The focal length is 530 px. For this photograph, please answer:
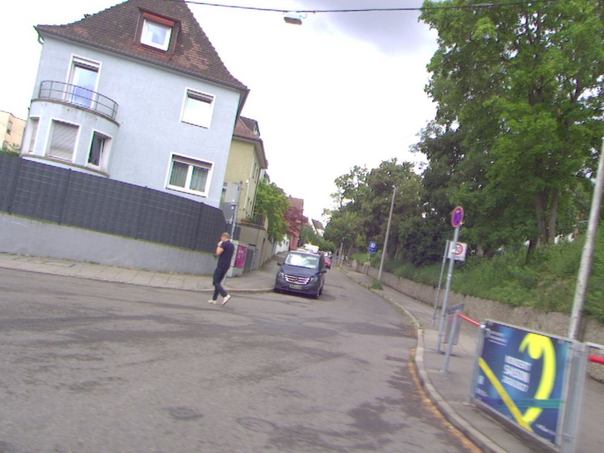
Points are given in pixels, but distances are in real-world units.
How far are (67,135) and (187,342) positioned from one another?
16913 mm

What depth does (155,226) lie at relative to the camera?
19777 millimetres

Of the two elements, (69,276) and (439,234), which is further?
(439,234)

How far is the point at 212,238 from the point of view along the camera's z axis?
71.8ft

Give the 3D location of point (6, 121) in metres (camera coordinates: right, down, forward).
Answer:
(-39.62, -13.51, 77.94)

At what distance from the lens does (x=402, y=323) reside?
18.3 m

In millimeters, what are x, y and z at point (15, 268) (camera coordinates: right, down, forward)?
(-7684, 1133, 15317)

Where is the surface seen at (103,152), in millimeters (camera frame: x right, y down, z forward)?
(-9766, -3490, 28038)

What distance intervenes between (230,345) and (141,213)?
12240mm

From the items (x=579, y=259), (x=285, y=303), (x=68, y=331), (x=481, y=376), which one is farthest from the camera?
(x=285, y=303)

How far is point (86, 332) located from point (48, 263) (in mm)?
11019

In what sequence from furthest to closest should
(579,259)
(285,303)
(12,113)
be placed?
(12,113)
(285,303)
(579,259)

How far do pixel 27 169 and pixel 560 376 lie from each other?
18.4 metres

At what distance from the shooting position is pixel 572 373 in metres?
4.59

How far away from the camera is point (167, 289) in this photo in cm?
1637

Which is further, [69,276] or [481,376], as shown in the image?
[69,276]

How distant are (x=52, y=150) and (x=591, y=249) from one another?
65.2ft

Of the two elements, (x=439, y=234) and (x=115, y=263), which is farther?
(x=439, y=234)

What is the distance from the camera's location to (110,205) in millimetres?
19261

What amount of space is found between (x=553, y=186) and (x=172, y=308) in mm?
15310

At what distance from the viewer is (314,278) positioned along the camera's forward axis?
73.0ft

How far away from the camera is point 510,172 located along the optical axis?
21.5m

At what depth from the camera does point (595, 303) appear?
1083 cm
